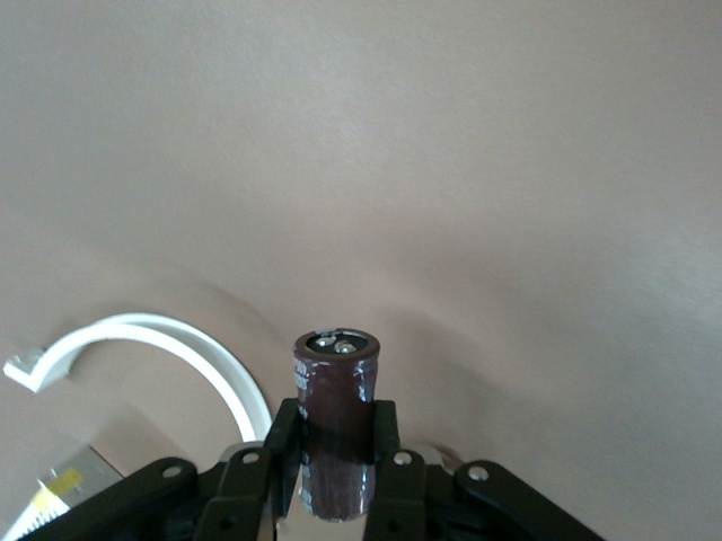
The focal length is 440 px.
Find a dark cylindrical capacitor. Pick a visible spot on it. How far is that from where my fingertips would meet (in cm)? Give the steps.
Where the fingertips would meet: at (337, 440), depth ≈ 16.4 cm
Dark cylindrical capacitor: at (336, 360), depth ≈ 14.0 cm
Forward = object depth − fingertip depth = 14.0 − 16.4 = -2.4 cm
Right of the fingertips ≈ 0.1 cm
Down from the fingertips ≈ -3.5 cm
Straight-line distance = √(forward² + right² + down²) = √((-2.4)² + 0.1² + (-3.5)²) = 4.2 cm
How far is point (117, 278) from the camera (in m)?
0.271
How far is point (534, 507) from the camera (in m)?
0.097
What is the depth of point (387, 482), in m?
0.106
